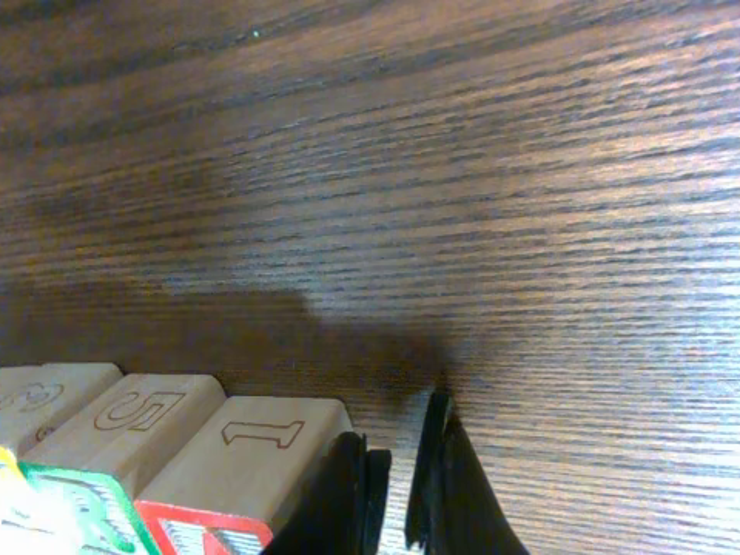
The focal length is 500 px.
**i need the depth for pixel [182, 524]
a: 0.837m
b: 0.397m
c: 0.089m
d: 0.188m**
c: 0.089m

**Does pixel [487, 173] appear deeper in the image than pixel [190, 252]?
a: No
b: Yes**
a: No

**Depth to pixel [247, 191], please.
a: 0.008m
b: 0.040m
c: 0.018m
d: 0.089m**
d: 0.089m

**Find the distance between pixel [586, 267] and the camera.
a: 0.159m
b: 0.108m
c: 0.074m
d: 0.233m**
c: 0.074m

**Quick check: how far is pixel [611, 201] from pixel [586, 267]?**
0.010m

**Find the distance between pixel [182, 524] and pixel [487, 173].
a: 0.080m
b: 0.112m**
a: 0.080m

**Straight-line distance, pixel [247, 191] to pixel [304, 483]?
a: 0.136m
b: 0.053m
c: 0.033m
d: 0.085m**
b: 0.053m

**Depth of pixel [611, 201] from the viewer?
a: 0.068m
b: 0.032m
c: 0.015m**
a: 0.068m

